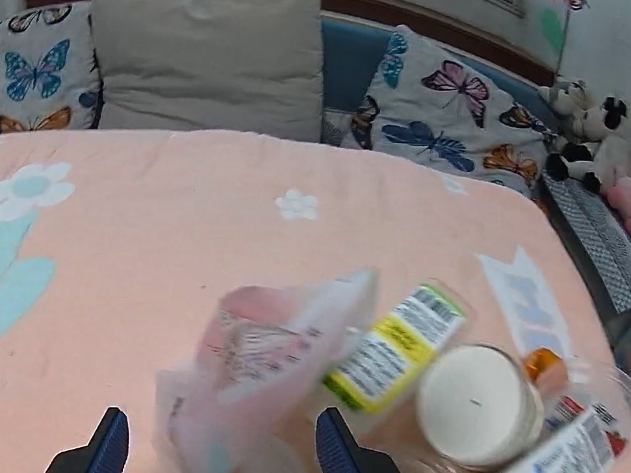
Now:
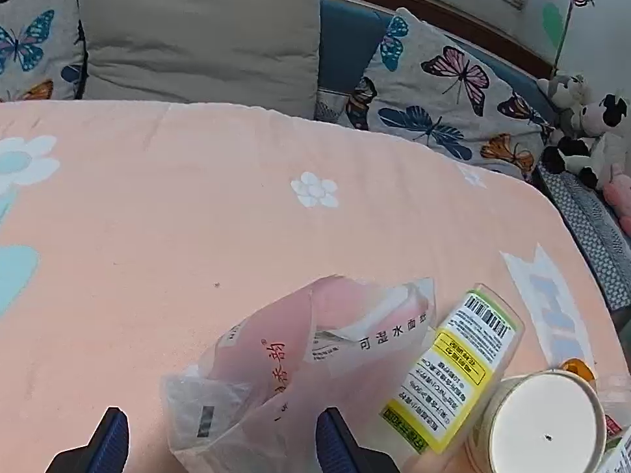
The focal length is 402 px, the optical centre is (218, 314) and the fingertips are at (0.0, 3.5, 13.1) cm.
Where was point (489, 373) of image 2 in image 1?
[429, 352]
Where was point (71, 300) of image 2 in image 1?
[82, 300]
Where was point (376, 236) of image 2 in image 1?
[350, 243]
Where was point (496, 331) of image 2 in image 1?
[443, 317]
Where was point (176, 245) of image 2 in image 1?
[171, 254]
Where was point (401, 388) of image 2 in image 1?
[341, 362]
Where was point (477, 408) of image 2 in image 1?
[417, 381]
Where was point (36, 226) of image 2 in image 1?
[55, 240]
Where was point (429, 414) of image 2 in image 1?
[366, 383]
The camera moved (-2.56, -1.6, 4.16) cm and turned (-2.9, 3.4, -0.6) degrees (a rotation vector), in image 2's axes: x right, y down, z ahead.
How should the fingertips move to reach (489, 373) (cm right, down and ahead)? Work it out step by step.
In image 1: (429, 352)
Lens distortion: too large to triangulate
Estimated depth: about 15.3 cm
Right of the camera: about 12.4 cm
Down from the camera: about 2.7 cm
Offset = (right, down, depth) - fingertips = (12.4, 2.7, 15.3) - (0.0, 3.5, 13.1) = (12.4, -0.8, 2.2) cm
Is that point where the fingertips would close? no
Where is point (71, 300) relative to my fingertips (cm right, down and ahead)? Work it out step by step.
In image 1: (82, 300)
Lens distortion: small
Without the rotation = (82, 300) rotated by (2.9, -3.4, 0.6) degrees = (55, 277)
Shift in y = 277 - 300 = -23 px
Pixels from centre = 277 - 314 = -37 px
Depth = (focal length * move down - pixels from centre * move ahead) / shift = (402 * (-1.6) - (-37) * 4.16) / (-23) = (-643.2 - (-153.92)) / (-23) = -489.28 / (-23) = 21.3 cm
Right of the camera: about -8.2 cm
Down from the camera: about -0.8 cm
Offset = (right, down, depth) - fingertips = (-8.2, -0.8, 21.3) - (0.0, 3.5, 13.1) = (-8.2, -4.3, 8.2) cm
Is that point where the fingertips would close? no
